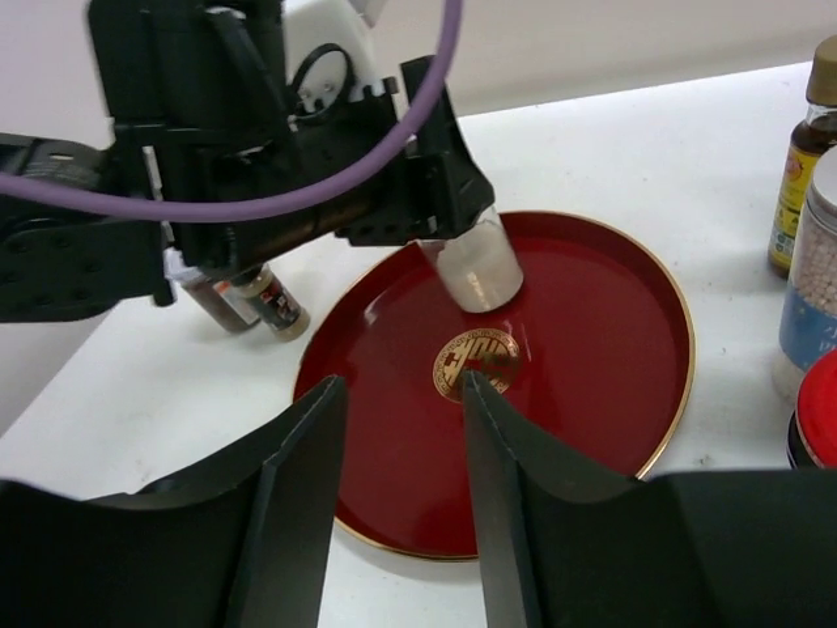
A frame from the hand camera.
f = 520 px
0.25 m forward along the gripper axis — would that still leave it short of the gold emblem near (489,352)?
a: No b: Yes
a
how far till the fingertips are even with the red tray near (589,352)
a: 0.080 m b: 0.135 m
b
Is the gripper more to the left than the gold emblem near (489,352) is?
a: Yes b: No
a
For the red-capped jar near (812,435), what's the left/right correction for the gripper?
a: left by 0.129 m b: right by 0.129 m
b
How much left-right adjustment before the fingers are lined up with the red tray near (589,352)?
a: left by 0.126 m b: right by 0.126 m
b
